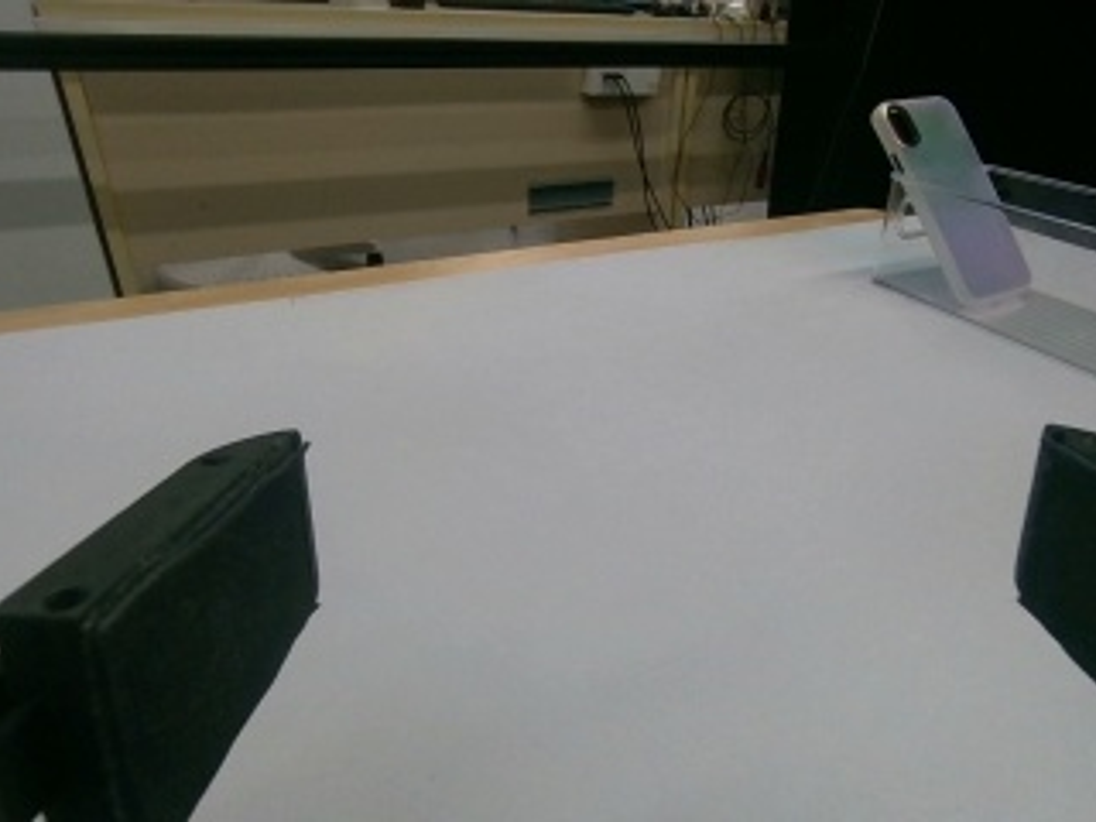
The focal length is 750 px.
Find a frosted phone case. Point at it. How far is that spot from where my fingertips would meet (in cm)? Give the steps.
Where the fingertips would meet: pixel (650, 459), depth: about 11.4 cm
Frosted phone case: pixel (940, 169), depth: about 47.9 cm
Forward = object depth - fingertip depth = 47.9 - 11.4 = 36.5 cm
Right of the fingertips: about 21.9 cm
Down from the fingertips: about -16.4 cm
Straight-line distance = sqrt(forward^2 + right^2 + down^2) = sqrt(36.5^2 + 21.9^2 + (-16.4)^2) = 45.6 cm
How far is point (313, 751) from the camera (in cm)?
18.4
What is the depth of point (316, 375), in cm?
35.8
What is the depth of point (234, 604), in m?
0.075
